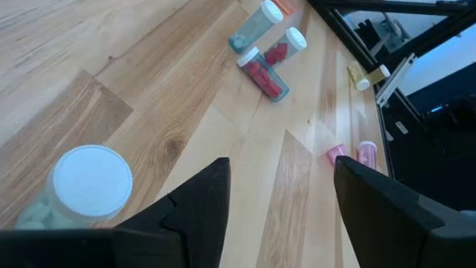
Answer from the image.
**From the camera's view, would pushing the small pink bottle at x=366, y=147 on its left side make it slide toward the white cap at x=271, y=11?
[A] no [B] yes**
[A] no

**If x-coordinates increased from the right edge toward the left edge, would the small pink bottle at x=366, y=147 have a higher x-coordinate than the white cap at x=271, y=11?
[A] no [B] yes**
[A] no

